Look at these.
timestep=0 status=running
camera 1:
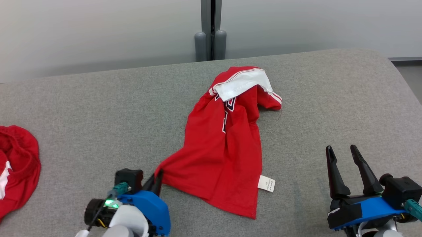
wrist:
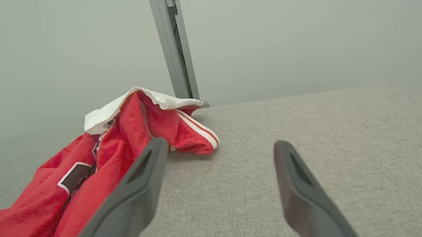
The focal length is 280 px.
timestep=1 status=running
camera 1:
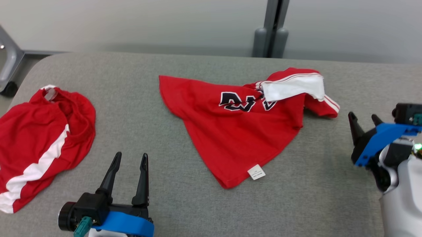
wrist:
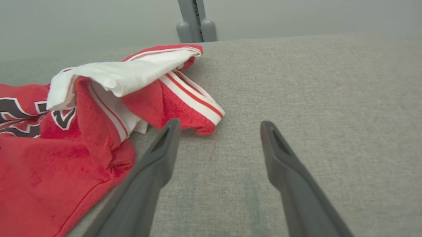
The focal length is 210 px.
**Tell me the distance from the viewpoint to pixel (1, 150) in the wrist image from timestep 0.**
Around 17.5 inches.

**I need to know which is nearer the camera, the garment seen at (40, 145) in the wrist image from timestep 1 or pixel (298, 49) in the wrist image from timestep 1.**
The garment seen at (40, 145) in the wrist image from timestep 1.

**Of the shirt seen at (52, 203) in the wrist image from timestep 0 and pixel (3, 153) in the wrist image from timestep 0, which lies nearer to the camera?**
The shirt seen at (52, 203) in the wrist image from timestep 0.

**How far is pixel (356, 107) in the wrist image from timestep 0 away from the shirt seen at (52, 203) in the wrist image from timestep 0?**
Around 14.7 inches.

